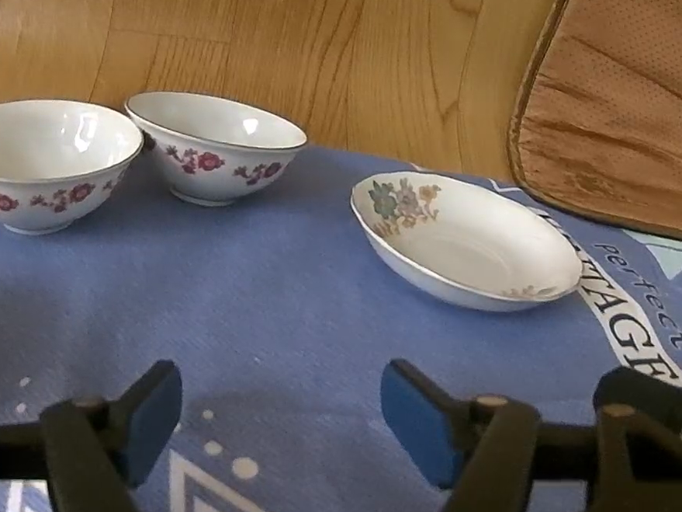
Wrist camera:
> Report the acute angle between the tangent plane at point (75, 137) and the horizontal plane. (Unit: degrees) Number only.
48
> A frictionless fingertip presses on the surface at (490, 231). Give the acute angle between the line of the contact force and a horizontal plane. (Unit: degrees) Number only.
57
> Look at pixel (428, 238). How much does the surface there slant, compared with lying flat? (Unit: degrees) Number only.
4
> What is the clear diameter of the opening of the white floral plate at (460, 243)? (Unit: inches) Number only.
4
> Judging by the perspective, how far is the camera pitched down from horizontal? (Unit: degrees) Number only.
32
